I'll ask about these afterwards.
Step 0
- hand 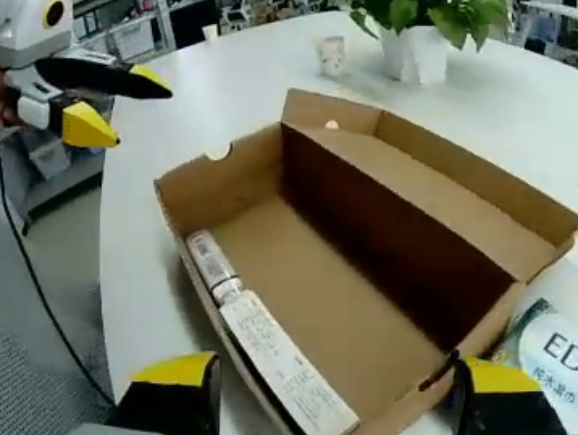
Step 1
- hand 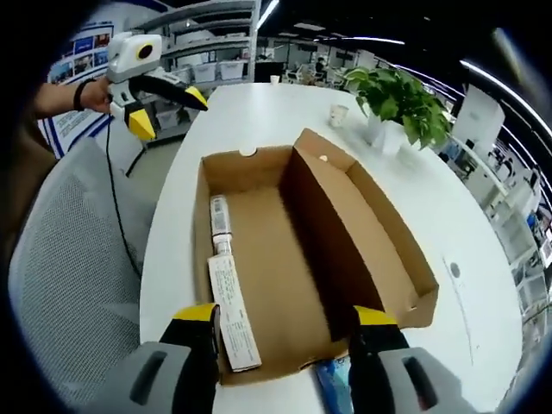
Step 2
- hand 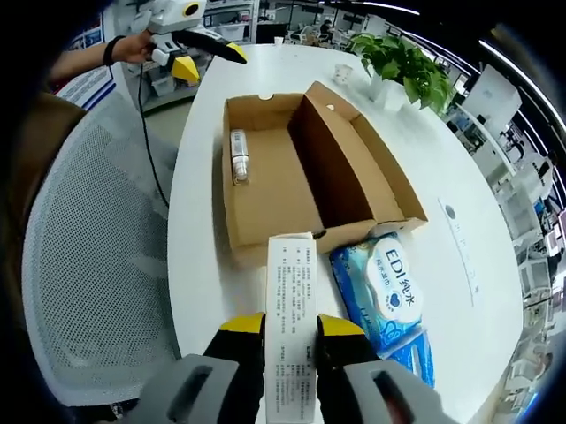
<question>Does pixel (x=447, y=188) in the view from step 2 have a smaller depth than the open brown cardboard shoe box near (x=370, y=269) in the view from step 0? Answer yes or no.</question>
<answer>no</answer>
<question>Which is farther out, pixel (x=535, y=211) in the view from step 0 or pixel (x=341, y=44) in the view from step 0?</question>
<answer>pixel (x=341, y=44) in the view from step 0</answer>
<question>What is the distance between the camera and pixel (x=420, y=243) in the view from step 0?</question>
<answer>about 239 mm</answer>
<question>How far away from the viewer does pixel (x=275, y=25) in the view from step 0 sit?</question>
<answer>about 1443 mm</answer>
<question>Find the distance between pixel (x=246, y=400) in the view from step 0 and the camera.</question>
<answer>about 232 mm</answer>
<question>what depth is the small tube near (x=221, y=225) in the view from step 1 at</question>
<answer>about 245 mm</answer>
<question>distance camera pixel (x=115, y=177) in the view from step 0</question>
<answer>about 535 mm</answer>
